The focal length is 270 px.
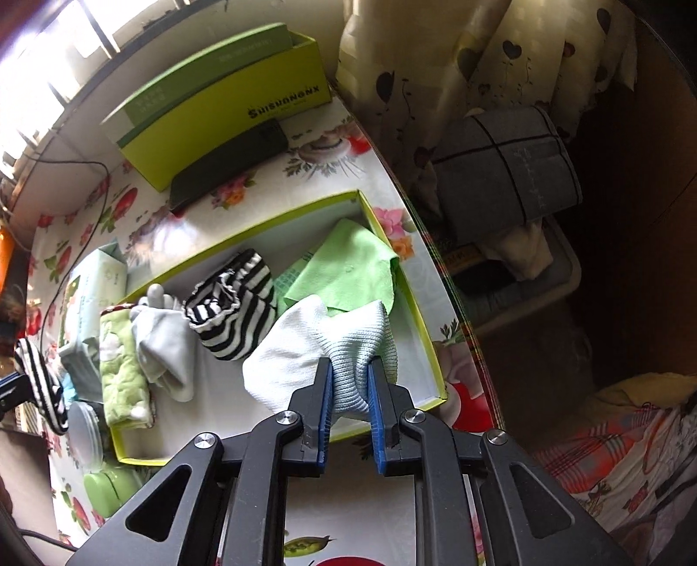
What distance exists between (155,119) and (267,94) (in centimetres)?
14.0

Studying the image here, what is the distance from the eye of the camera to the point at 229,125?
263 mm

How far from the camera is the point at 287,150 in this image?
0.263m

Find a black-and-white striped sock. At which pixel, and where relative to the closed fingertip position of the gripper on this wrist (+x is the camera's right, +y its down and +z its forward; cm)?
(235,305), offset (-6.9, -3.1, 2.4)

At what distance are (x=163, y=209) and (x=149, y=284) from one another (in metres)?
0.144

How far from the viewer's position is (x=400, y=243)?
0.639ft

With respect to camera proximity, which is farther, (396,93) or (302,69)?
(396,93)

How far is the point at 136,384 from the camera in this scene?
162 millimetres

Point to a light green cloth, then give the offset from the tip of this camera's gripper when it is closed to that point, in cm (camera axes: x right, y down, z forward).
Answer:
(344, 266), offset (-0.3, -5.8, 6.4)

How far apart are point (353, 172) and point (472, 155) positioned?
300 millimetres

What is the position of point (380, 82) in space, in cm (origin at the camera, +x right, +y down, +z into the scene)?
(4.1, -26.6, 25.4)

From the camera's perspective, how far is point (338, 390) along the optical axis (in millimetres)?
111

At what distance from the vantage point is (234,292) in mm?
157

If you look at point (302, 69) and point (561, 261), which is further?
point (561, 261)

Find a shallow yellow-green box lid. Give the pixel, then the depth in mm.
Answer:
(429, 344), 142 mm

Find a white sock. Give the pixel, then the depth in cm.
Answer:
[305,353], 13.2 cm

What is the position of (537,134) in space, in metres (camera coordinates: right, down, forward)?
(0.379, -0.322, 0.361)

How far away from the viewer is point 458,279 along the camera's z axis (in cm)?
49.1

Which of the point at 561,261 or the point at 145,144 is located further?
the point at 561,261

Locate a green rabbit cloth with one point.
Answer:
(120, 370)

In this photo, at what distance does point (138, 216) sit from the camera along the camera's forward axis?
0.938 feet

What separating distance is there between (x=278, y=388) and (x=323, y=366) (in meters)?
0.037
